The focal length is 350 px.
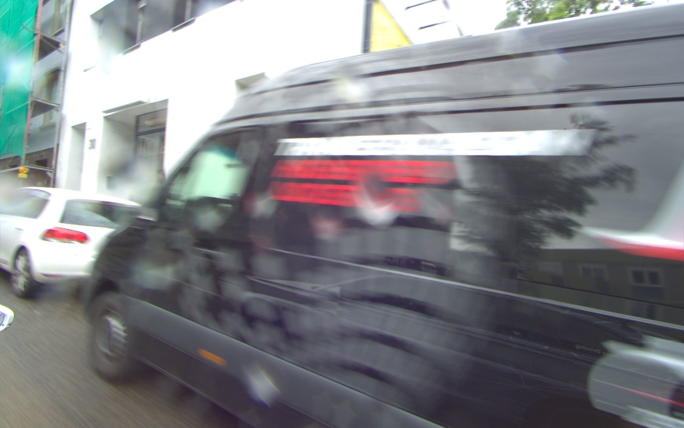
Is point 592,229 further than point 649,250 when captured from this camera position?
Yes

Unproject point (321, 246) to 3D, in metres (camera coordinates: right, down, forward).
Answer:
(-0.12, 0.12, 1.88)

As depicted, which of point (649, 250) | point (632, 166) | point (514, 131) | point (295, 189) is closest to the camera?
point (649, 250)

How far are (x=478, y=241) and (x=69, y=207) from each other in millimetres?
5394

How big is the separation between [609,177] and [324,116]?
141 centimetres

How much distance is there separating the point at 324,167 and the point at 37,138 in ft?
52.8

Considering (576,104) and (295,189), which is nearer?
(576,104)

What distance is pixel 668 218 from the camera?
1.23 metres

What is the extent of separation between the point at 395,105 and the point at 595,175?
0.96 m

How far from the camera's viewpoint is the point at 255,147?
2257mm

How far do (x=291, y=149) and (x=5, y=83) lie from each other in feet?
51.8

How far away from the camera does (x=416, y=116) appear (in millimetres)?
1743

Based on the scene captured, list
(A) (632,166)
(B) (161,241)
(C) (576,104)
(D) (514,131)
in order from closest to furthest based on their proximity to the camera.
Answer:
(A) (632,166), (C) (576,104), (D) (514,131), (B) (161,241)

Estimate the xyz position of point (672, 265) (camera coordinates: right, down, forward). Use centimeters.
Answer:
(106, 13, 113)

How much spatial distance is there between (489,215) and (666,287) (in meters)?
0.61

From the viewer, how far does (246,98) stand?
2413mm

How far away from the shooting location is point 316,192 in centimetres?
203

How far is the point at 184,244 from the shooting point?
2.45m

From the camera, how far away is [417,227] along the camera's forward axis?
5.37 feet

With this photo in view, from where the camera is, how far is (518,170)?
147 cm

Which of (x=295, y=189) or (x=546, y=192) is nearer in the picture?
(x=546, y=192)

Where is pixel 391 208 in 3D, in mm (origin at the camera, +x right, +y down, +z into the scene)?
(215, -65, 1582)

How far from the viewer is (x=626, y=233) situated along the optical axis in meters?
1.25
